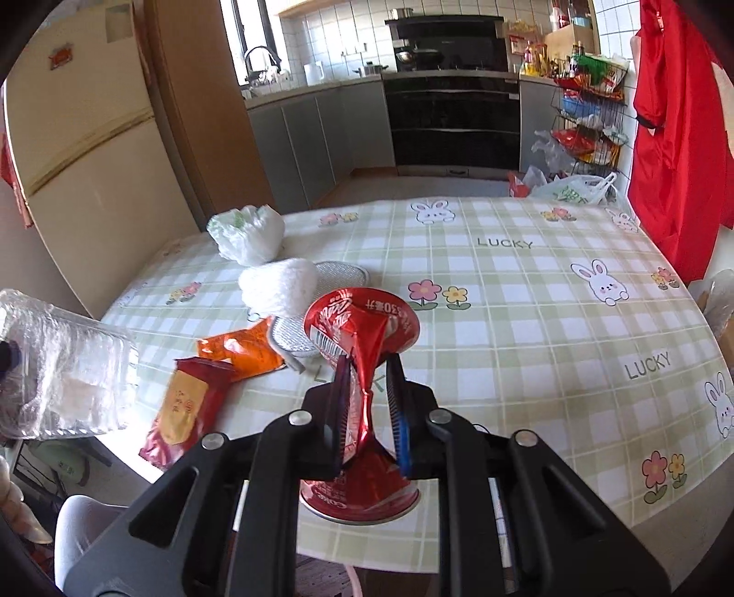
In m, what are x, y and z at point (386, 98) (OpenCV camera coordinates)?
(0.129, -1.335, 1.589)

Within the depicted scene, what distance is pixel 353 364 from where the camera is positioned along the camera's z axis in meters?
0.10

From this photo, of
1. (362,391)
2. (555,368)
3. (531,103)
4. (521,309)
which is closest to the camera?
(362,391)

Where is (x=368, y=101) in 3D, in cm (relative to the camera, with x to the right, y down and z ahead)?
(0.5, -133.9, 163.6)

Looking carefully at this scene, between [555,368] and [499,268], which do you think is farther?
[499,268]

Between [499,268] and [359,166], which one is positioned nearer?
[499,268]

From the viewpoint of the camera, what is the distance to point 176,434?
8.68 inches

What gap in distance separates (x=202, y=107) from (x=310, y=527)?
41.26 inches

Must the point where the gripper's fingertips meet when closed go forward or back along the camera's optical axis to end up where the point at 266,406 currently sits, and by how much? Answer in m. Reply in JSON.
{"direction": "forward", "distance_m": 0.133}

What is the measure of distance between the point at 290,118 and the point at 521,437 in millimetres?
1553

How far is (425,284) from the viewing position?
36.1 cm

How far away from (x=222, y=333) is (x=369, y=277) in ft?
0.72

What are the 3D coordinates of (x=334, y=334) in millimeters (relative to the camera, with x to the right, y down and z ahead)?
(-13, 16, 113)

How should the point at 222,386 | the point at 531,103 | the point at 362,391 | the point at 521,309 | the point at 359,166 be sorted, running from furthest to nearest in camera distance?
the point at 359,166 → the point at 531,103 → the point at 521,309 → the point at 222,386 → the point at 362,391

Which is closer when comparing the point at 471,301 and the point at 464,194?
the point at 471,301

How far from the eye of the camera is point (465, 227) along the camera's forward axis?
1.470 ft

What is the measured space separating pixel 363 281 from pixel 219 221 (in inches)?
9.94

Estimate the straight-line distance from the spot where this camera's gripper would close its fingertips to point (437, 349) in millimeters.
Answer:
172

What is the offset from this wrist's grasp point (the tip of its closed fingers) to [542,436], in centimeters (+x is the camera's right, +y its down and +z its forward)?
(15.3, 8.8, 6.1)

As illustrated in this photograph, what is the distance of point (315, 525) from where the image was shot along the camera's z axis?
169 mm

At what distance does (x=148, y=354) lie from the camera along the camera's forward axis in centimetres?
34.3

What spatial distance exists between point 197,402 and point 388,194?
169.4cm

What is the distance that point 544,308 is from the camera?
11.55 inches

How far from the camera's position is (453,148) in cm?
171.6

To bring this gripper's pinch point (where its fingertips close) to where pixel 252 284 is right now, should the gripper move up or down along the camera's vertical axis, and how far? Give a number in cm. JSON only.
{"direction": "up", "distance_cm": 4.7}

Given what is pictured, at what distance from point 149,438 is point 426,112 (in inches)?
80.90

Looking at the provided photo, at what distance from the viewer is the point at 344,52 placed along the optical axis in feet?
5.85
